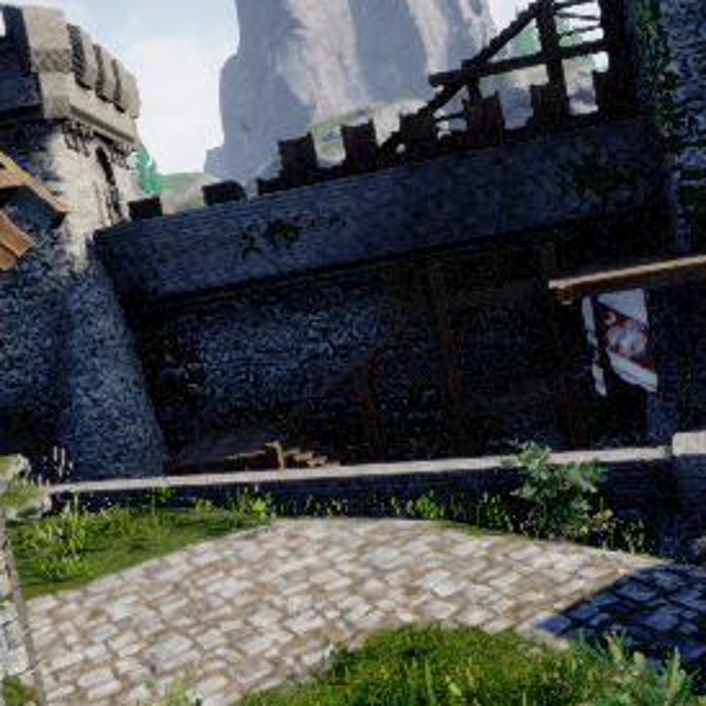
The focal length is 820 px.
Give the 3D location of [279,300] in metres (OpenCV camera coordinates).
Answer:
(-2.43, -1.79, 26.85)

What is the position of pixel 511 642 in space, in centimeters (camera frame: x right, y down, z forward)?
(145, 265, 780)

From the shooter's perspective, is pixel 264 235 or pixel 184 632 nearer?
pixel 184 632

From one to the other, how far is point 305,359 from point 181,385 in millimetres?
4369

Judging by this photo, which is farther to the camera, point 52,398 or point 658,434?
point 52,398

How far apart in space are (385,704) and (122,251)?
22.0 metres

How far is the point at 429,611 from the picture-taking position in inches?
340

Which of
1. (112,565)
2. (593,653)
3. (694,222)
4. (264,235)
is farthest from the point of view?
(264,235)

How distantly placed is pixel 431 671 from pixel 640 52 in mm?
20822

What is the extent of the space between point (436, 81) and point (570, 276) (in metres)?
8.00

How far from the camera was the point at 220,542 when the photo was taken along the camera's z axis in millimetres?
11813

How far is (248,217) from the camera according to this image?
2598cm

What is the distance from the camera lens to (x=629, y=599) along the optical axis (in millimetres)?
8170

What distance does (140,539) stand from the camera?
1265cm

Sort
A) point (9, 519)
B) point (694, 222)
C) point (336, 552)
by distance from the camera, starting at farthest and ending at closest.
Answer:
point (694, 222) → point (9, 519) → point (336, 552)

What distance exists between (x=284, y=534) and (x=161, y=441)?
16.0 m

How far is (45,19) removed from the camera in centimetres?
2363

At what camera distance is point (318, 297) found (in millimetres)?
26556

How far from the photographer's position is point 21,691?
5872mm

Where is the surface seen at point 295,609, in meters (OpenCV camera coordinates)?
(-0.66, 2.82, 9.29)

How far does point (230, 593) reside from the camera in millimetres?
9982

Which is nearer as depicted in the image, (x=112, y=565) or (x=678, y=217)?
(x=112, y=565)

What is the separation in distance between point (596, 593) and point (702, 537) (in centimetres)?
404
